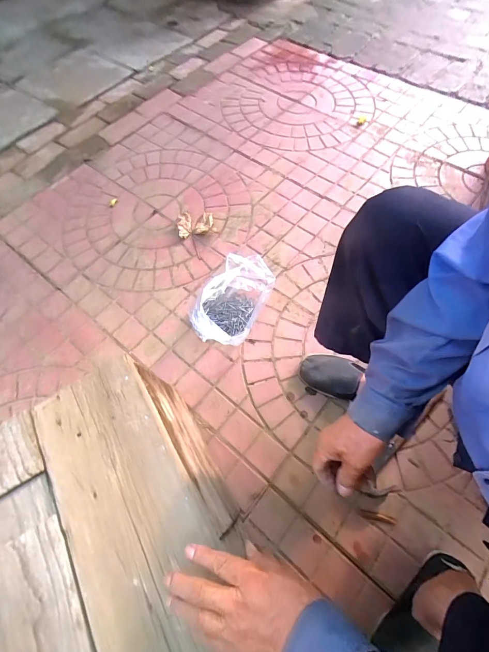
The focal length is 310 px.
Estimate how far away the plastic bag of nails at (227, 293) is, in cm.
81.3
